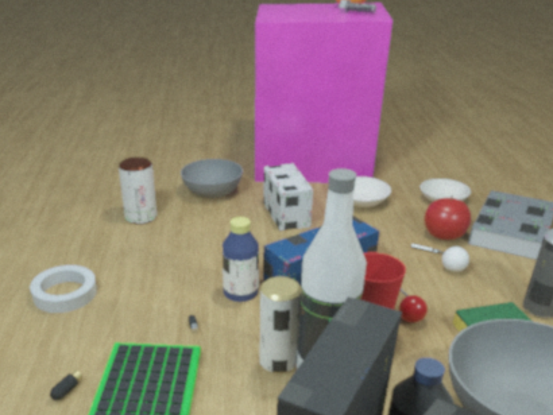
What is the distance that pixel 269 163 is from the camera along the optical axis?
137.8 cm

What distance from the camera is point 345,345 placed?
57.1cm

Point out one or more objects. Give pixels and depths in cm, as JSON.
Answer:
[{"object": "box", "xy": [287, 197], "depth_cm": 116.8}, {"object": "book", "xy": [513, 224], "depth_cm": 116.6}]

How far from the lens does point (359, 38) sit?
1257mm

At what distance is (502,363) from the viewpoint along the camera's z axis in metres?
0.83

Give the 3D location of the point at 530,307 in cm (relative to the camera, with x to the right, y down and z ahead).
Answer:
(39.0, 15.8, 96.9)

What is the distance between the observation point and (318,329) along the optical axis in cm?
76.0

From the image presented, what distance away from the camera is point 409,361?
867mm

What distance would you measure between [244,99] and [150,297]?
1.07 m

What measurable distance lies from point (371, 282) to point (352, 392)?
0.34m

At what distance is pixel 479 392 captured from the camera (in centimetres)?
80.5

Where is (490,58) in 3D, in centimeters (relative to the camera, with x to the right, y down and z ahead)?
(75.5, -52.2, 234.7)

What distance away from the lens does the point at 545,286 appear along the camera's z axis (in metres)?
0.94
